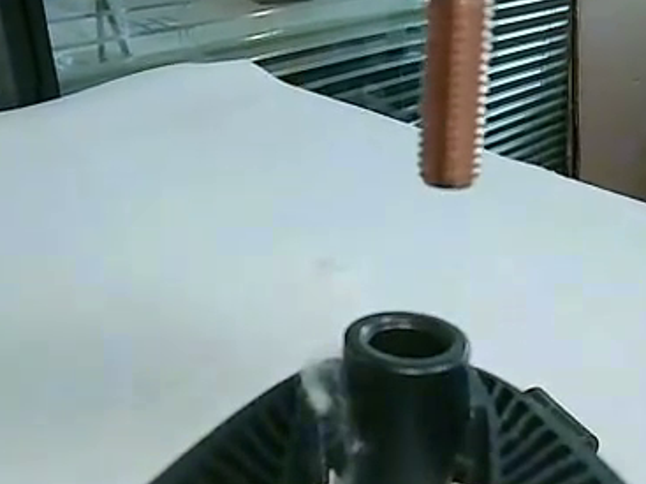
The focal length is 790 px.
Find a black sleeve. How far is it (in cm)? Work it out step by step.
Position in the image: (402, 451)
Endpoints: (325, 423), (457, 454)
Size in pixels = √((457 - 325)² + (454 - 423)²) = 136 px
Actual size ≈ 2.0 cm
Depth = focal length × actual size / size in pixels = 790 × 2.0 / 136 = 11.6 cm
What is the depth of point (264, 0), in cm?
86.5
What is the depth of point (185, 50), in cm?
80.4
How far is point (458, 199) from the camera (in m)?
0.510
